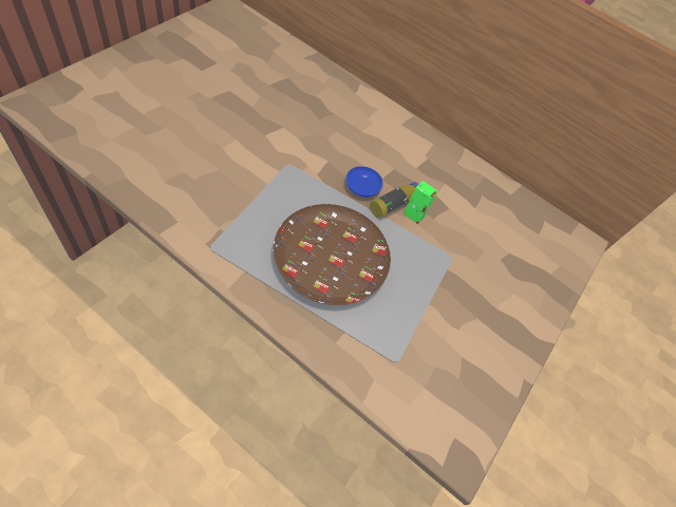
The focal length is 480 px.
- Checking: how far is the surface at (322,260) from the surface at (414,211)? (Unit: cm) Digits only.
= 25.1
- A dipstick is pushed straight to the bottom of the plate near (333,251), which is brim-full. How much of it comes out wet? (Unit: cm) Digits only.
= 2.0
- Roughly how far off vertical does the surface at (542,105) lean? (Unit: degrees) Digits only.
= 0
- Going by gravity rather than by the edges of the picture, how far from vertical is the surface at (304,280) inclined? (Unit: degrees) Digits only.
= 89
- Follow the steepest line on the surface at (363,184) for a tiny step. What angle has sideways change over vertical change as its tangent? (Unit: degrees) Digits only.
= 90
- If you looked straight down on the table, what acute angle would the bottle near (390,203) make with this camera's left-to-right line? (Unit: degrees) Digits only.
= 38
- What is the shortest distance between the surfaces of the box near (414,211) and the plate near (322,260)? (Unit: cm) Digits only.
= 9.8
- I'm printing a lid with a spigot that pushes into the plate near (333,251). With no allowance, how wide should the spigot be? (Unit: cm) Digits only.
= 24.6
